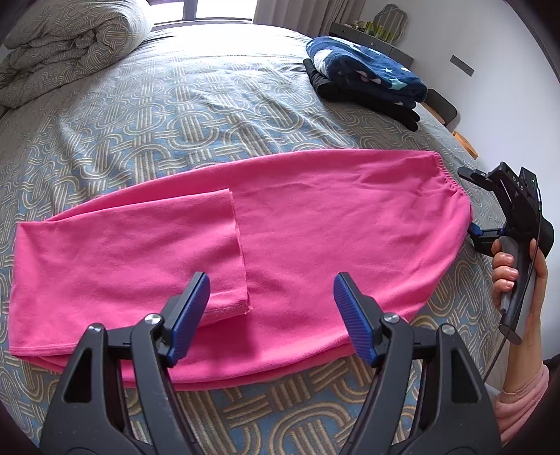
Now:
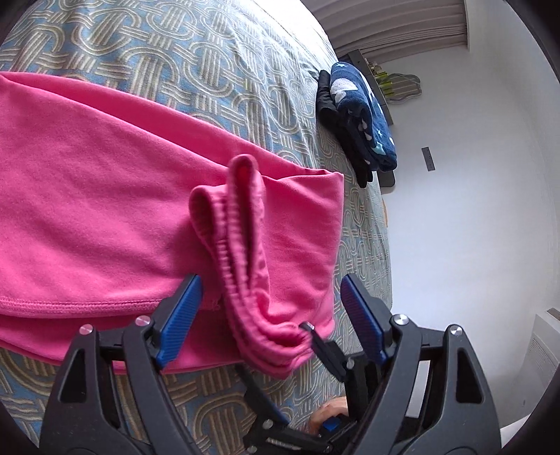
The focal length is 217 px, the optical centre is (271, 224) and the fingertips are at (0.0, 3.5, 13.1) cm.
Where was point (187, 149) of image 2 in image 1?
[188, 195]
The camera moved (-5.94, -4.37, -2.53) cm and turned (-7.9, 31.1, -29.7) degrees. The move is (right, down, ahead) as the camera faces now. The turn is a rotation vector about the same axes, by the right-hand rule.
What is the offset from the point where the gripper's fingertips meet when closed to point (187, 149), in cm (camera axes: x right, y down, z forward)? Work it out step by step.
In image 1: (188, 195)
Lens distortion: significant, but it mostly cancels in the depth
Corrected for the turn = (188, 195) rotated by (7.9, -31.1, 29.7) degrees = (48, 44)
Parallax in x = 48 - 187 = -139 px
Pixels from centre = 48 - 271 = -223 px
Depth = (focal length * move right - pixels from centre * move ahead) / parallax = (217 * (-5.94) - (-223) * (-2.53)) / (-139) = (-1288.98 - 564.19) / (-139) = -1853.17 / (-139) = 13.3 cm
Right of the camera ~ -5.7 cm
Down from the camera ~ -5.1 cm
Offset = (right, down, depth) - fingertips = (-5.7, -5.1, 13.3) - (0.0, 3.5, 13.1) = (-5.7, -8.6, 0.2) cm
Would the fingertips close on that exact spot? no
